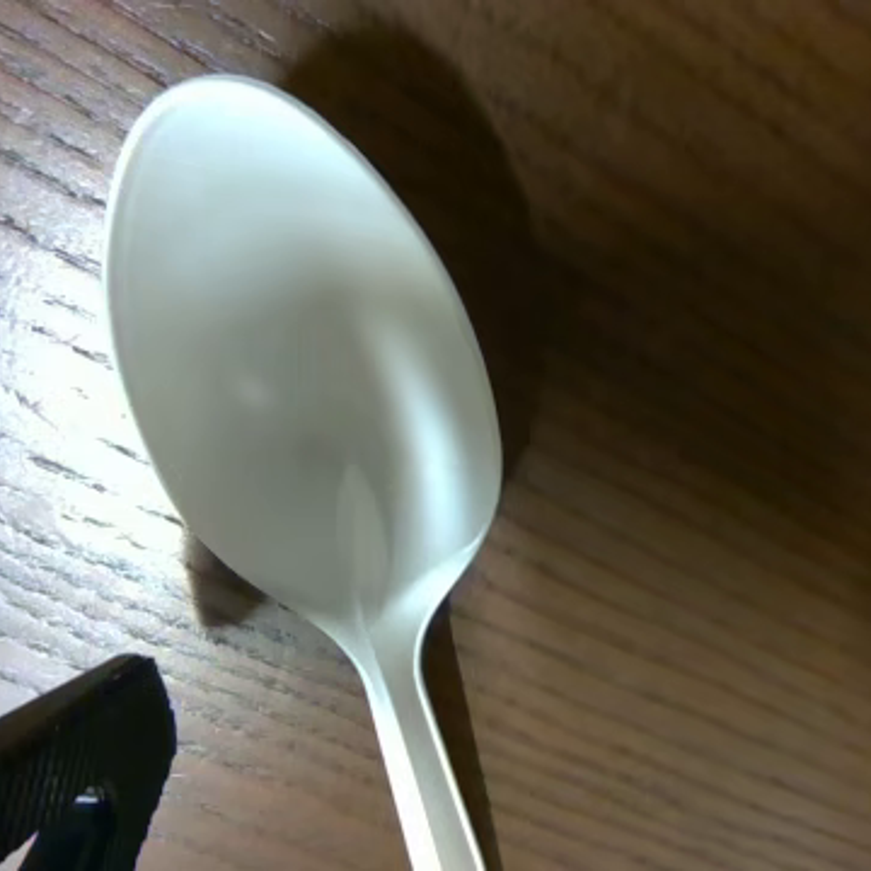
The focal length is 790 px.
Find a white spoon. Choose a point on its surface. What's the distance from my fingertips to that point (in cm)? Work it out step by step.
Where the fingertips would meet: pixel (521, 720), depth ~ 9.5 cm
White spoon: pixel (291, 327), depth ~ 8.6 cm
Ahead = object depth - fingertip depth = 8.6 - 9.5 = -0.9 cm
Right of the fingertips ~ -2.5 cm
Down from the fingertips ~ -4.6 cm
Straight-line distance = sqrt(ahead**2 + right**2 + down**2) = sqrt((-0.9)**2 + (-2.5)**2 + (-4.6)**2) = 5.3 cm
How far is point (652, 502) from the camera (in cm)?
10.0
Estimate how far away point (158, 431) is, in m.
0.09
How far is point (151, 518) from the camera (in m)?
0.10
